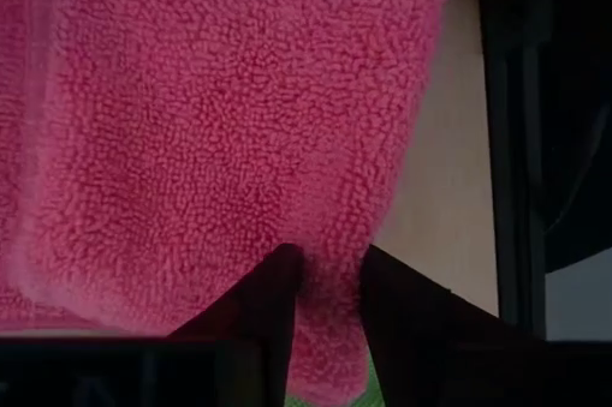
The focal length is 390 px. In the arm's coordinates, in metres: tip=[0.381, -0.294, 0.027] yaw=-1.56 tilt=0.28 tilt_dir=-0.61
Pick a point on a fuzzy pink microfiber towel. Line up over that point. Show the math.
Fuzzy pink microfiber towel: pixel (232, 131)
Where the gripper would land: (331, 262)
Gap right in the picture ≈ -0.027 m
Gap up in the picture ≈ 0.036 m
Picture right, in the arm's axes = (cos(yaw), sin(yaw)) = (cos(-1.56), sin(-1.56)) = (0.011, -1.000)
Picture up, in the arm's axes = (-sin(yaw), cos(yaw)) = (1.000, 0.011)
Move = gap right * picture right + gap up * picture up = -0.027 * (0.011, -1.000) + 0.036 * (1.000, 0.011) = (0.036, 0.027) m
Target = tip + move = (0.381, -0.294) + (0.036, 0.027) = (0.417, -0.267) m
Length of the move = sqrt(0.036^2 + 0.027^2) = 0.045 m
Lined up to begin with (within 0.02 m)? 0.045 >= 0.02, so no
